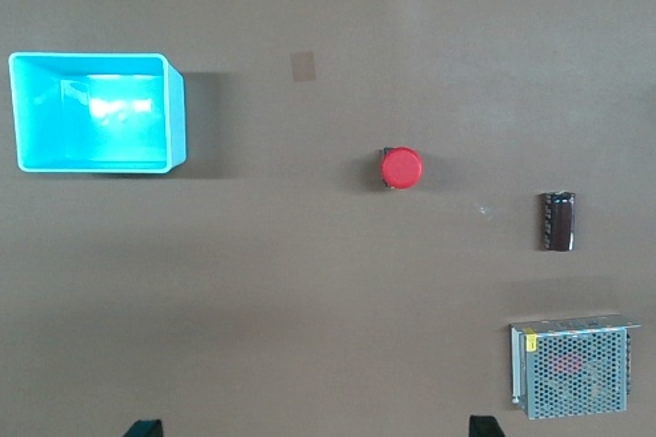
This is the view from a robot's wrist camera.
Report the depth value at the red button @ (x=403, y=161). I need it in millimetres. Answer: About 479 mm
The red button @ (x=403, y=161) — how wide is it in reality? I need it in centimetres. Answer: About 3.7 cm
